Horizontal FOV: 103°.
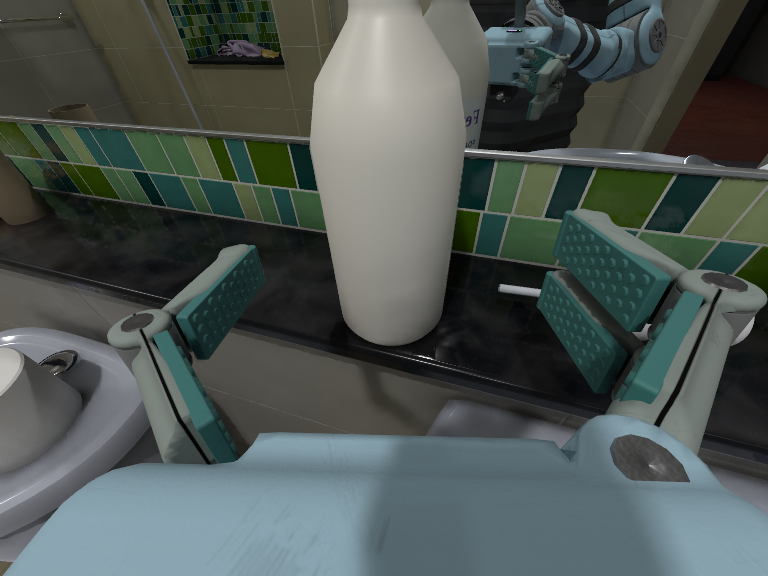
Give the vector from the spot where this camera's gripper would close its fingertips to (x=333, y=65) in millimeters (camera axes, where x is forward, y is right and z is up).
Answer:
(0, -29, 83)

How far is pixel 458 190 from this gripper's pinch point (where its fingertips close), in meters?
0.07

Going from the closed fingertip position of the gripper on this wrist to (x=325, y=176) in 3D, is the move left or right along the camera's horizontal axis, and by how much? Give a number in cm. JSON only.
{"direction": "left", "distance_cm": 3.6}

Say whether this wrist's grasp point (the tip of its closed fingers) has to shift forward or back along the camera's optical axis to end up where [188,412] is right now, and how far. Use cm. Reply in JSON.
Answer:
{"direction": "back", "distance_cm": 6.8}

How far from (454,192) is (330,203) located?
6.5cm

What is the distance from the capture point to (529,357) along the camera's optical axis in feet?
0.71

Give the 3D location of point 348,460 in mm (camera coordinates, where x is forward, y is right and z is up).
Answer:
(41, -5, -23)

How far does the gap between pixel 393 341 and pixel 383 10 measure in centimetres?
17.7

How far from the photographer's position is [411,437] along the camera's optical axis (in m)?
0.04

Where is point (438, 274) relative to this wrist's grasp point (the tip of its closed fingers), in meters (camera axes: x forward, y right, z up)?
(0.064, 0.027, -0.002)

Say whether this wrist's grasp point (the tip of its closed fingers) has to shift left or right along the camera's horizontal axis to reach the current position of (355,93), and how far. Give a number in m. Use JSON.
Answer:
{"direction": "left", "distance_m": 0.019}

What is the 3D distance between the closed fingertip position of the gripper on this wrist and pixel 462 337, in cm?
12.4

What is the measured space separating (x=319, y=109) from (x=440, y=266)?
0.11 metres

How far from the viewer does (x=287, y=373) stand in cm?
38.3

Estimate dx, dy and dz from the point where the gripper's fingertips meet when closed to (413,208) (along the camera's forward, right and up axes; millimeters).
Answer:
(20, 7, 28)

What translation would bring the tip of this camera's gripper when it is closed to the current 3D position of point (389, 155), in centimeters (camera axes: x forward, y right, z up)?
(0.2, -0.5, 4.6)

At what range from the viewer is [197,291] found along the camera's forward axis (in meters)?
0.10

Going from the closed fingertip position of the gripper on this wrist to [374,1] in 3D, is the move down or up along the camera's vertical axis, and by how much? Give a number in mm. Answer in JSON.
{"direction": "up", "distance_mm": 99}

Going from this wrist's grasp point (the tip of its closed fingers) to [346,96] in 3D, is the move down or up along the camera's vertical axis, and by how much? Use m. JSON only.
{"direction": "up", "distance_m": 0.067}

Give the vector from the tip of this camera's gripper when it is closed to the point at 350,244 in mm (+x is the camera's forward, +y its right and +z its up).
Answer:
(40, -26, 13)
